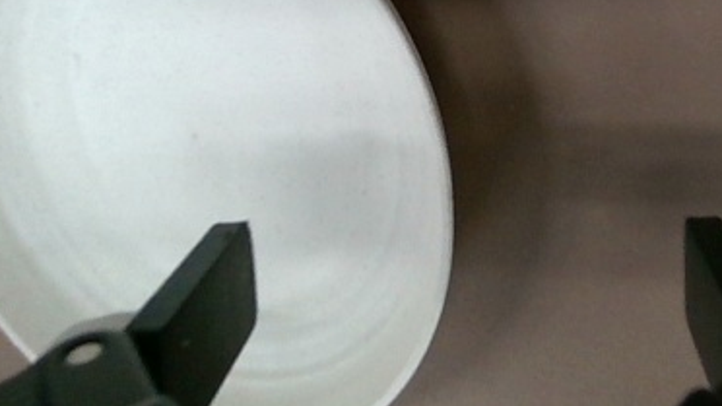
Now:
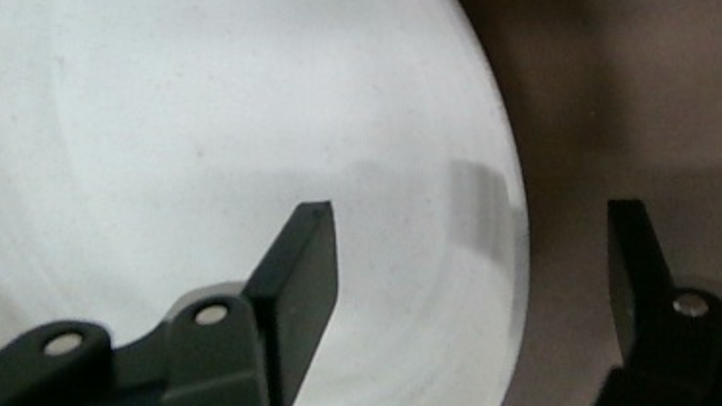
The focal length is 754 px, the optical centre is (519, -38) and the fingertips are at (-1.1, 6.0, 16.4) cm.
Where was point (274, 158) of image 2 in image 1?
[255, 136]
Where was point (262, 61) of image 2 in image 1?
[244, 57]
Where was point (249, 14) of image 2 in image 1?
[234, 19]
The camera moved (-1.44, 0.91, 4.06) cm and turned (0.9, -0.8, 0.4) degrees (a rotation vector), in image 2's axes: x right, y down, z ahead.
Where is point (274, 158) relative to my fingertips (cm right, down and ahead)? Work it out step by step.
Match in image 1: (255, 136)
Lens distortion: small
Without the rotation = (255, 136) rotated by (-0.9, 0.8, -0.4) degrees = (267, 149)
Parallax in y = 149 - 158 = -9 px, too small to triangulate
Depth ≈ 19.3 cm
Right of the camera = (x - centre x) * depth / focal length = (274 - 519) * 19.3 / 754 = -6.3 cm
Down from the camera = (y - centre y) * depth / focal length = (158 - (-38)) * 19.3 / 754 = 5.0 cm
Offset = (right, down, depth) - fingertips = (-6.3, 5.0, 19.3) - (-1.1, 6.0, 16.4) = (-5.2, -1.0, 2.9) cm
If I closed now, would that point be between the fingertips? no
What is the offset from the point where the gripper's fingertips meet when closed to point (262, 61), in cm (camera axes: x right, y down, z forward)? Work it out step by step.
Match in image 1: (244, 57)
Lens distortion: small
Without the rotation = (244, 57) rotated by (-0.9, 0.8, -0.4) degrees = (256, 70)
Parallax in y = 70 - 61 = 9 px, too small to triangulate
Depth ≈ 18.8 cm
Right of the camera = (x - centre x) * depth / focal length = (262 - 519) * 18.8 / 754 = -6.4 cm
Down from the camera = (y - centre y) * depth / focal length = (61 - (-38)) * 18.8 / 754 = 2.5 cm
Offset = (right, down, depth) - fingertips = (-6.4, 2.5, 18.8) - (-1.1, 6.0, 16.4) = (-5.3, -3.5, 2.4) cm
If I closed now, would that point be between the fingertips? no
